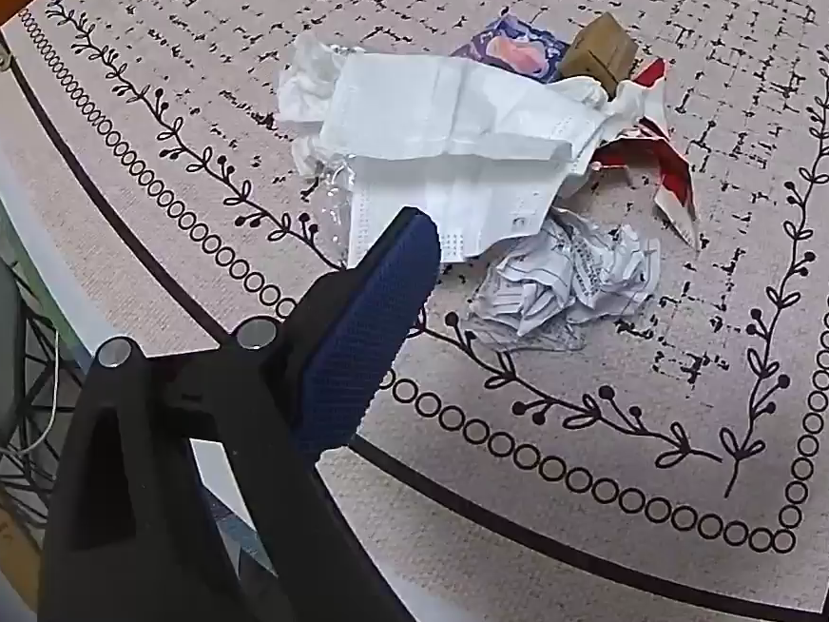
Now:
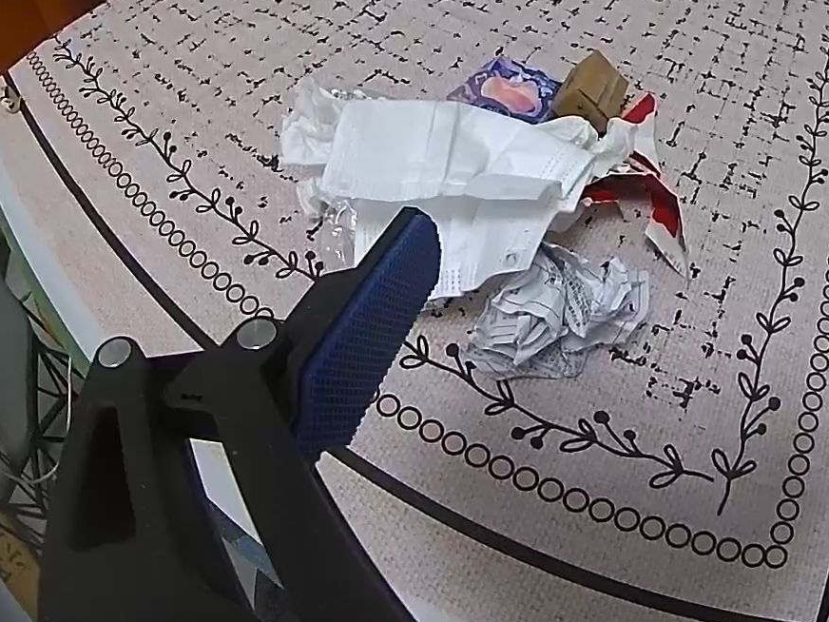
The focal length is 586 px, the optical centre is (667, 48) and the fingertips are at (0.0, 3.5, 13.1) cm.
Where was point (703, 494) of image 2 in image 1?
[711, 474]
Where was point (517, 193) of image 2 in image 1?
[526, 153]
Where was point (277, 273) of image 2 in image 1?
[269, 235]
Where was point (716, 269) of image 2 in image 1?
[725, 240]
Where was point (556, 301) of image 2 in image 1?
[564, 269]
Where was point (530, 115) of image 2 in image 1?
[537, 76]
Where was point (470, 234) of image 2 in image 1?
[473, 197]
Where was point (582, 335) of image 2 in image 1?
[590, 305]
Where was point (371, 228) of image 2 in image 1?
[370, 194]
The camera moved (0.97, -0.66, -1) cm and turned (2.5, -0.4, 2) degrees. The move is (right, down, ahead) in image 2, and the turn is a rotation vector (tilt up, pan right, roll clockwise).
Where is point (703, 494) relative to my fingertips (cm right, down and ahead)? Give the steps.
Match in image 1: (711, 474)
Lens distortion: too large to triangulate
Depth by eye ≈ 19.1 cm
Right of the camera ≈ 1.5 cm
Down from the camera ≈ 18.5 cm
Offset = (right, down, depth) − fingertips = (1.5, 18.5, 19.1) − (0.0, 3.5, 13.1) = (1.5, 15.0, 6.0) cm
If I closed now, would that point be between the fingertips? no
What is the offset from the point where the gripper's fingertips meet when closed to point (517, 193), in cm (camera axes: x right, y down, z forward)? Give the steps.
Match in image 1: (526, 153)
Lens distortion: too large to triangulate
Depth by eye ≈ 22.6 cm
Right of the camera ≈ -6.0 cm
Down from the camera ≈ 5.9 cm
Offset = (right, down, depth) − fingertips = (-6.0, 5.9, 22.6) − (0.0, 3.5, 13.1) = (-6.0, 2.4, 9.5) cm
If I closed now, would that point be between the fingertips? no
